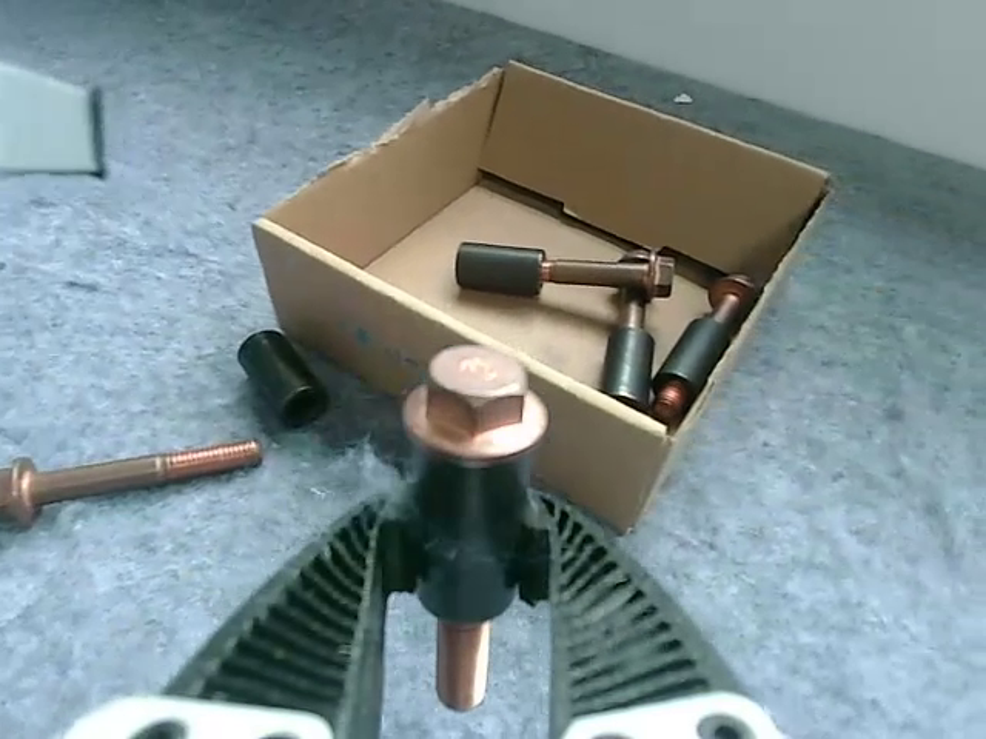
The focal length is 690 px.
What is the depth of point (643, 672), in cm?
8.3
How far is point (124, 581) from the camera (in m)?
0.198
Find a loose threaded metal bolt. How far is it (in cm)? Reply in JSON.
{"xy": [133, 471], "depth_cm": 21.3}
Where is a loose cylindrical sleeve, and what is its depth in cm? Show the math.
Location: (284, 379)
Opposite edges: (250, 335), (312, 421)
Size in the image = √((312 - 250)² + (421 - 335)²) = 106 px
Physical size ≈ 3.8 cm
Depth = focal length × physical size / size in the image = 690 × 3.8 / 106 = 24.7 cm
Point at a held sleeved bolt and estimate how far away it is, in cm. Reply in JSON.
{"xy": [475, 405], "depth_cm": 9.6}
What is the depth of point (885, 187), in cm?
36.0
